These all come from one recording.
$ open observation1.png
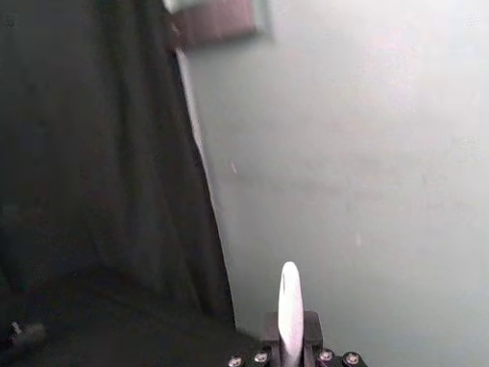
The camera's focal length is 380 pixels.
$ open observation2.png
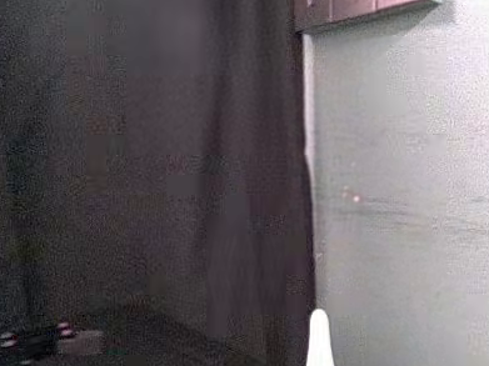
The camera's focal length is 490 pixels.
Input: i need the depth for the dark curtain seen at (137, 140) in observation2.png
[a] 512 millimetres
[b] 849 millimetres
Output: [b] 849 millimetres
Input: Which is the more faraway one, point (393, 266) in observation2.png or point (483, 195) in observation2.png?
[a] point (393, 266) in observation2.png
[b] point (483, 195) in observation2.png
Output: [a] point (393, 266) in observation2.png
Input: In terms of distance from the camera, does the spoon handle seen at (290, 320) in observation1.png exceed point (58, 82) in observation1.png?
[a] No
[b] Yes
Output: [a] No
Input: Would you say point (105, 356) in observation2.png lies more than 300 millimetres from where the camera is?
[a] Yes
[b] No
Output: [a] Yes
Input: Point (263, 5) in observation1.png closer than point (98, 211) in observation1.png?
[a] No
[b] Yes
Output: [b] Yes
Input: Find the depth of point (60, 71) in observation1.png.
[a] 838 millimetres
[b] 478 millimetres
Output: [a] 838 millimetres
